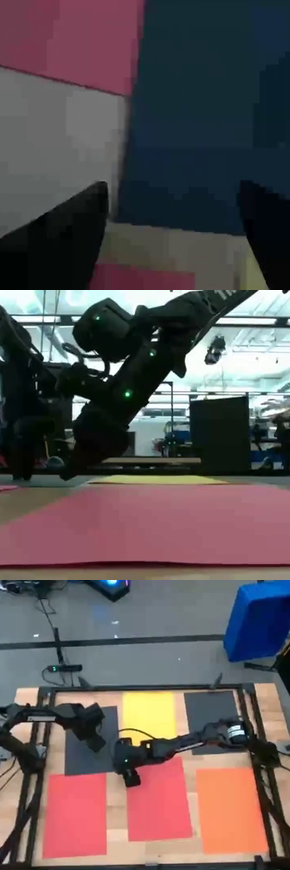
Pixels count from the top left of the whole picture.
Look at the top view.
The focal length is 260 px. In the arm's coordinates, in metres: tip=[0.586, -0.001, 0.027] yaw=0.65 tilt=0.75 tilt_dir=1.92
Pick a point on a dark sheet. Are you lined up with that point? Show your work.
Dark sheet: at (224, 121)
Going straight down, the gripper lands at: (157, 196)
Gap right in the image ≈ 0.038 m
Gap up in the image ≈ 0.042 m
Image right, in the arm's axes = (cos(yaw), sin(yaw)) = (cos(0.65), sin(0.65)) = (0.796, 0.605)
Image up, in the arm's axes = (-sin(yaw), cos(yaw)) = (-0.605, 0.796)
Move = gap right × image right + gap up × image up = 0.038 × (0.796, 0.605) + 0.042 × (-0.605, 0.796) = (0.005, 0.056) m
Target = tip + move = (0.586, -0.001) + (0.005, 0.056) = (0.591, 0.055) m
Distance to move = √(0.005² + 0.056²) = 0.056 m
Lined up (within 0.02 m)? 0.056 ≥ 0.02, so no
